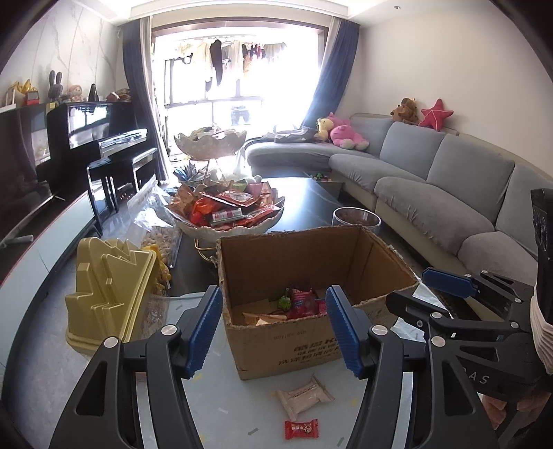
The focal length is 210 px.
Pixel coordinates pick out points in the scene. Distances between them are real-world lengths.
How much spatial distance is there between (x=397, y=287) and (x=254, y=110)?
4.229 meters

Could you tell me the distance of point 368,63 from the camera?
188.9 cm

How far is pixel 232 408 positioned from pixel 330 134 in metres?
2.545

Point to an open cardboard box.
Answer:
(311,349)

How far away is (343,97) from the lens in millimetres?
2312

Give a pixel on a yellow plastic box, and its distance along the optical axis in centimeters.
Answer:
(107, 294), 20.0 centimeters

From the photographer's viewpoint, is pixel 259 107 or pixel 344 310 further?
pixel 259 107

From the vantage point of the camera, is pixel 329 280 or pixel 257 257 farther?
pixel 329 280

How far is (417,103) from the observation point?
1.466m

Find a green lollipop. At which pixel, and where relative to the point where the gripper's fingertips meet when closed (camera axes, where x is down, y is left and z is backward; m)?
(285, 302), offset (0.079, -0.020, -0.215)

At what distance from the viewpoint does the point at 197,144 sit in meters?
0.435

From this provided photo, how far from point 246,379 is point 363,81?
10.490 ft

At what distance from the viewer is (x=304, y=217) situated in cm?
67.7

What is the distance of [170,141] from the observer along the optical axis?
11.085 ft

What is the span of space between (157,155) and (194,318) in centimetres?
255.8

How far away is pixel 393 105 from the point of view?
178.5 centimetres

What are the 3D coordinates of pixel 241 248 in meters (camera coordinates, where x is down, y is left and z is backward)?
(0.019, 0.045, -0.295)

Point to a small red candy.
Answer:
(301, 428)

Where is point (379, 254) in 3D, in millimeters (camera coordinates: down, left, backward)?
(30, -160, -293)

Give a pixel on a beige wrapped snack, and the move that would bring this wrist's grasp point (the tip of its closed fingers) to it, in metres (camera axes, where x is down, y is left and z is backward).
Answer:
[304, 397], offset (0.168, -0.039, -0.076)

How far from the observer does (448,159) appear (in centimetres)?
110.9

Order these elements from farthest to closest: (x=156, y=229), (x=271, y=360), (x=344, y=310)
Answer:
(x=156, y=229)
(x=271, y=360)
(x=344, y=310)

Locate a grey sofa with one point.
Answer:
(449, 193)
